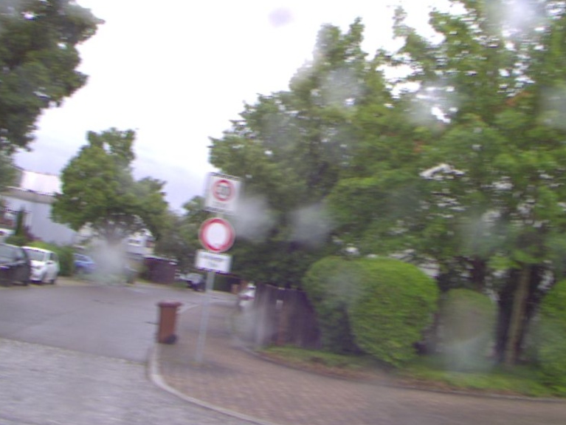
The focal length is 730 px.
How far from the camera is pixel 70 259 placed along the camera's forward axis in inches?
1853

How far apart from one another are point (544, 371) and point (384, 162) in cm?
589

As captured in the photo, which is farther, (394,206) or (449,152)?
(394,206)

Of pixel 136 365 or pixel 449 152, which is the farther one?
pixel 449 152

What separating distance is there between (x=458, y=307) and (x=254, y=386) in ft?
16.7

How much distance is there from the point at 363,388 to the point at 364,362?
88.3 inches

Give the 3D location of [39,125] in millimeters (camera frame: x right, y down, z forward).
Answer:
(-4753, -1611, 14379)

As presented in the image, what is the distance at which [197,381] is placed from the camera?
435 inches

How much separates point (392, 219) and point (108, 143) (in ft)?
112

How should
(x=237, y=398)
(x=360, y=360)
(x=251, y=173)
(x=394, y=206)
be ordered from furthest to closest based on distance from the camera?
(x=251, y=173) → (x=394, y=206) → (x=360, y=360) → (x=237, y=398)

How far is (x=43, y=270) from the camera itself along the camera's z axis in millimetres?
30438

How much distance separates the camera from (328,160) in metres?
21.6

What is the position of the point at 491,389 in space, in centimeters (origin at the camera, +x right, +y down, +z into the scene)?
(393, 320, 1347)

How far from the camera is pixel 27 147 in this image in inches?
647

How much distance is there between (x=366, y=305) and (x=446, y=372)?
2.05 meters

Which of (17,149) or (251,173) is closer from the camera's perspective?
(17,149)

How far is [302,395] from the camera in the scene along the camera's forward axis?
35.2 ft

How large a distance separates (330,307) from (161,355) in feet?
12.7

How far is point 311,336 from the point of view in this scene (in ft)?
57.5

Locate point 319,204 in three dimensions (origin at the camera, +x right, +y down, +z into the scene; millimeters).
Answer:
(1120, -217, 22647)

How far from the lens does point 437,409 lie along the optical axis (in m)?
10.5

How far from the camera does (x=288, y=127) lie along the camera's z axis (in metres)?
22.6

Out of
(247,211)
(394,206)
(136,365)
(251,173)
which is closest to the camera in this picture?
(136,365)
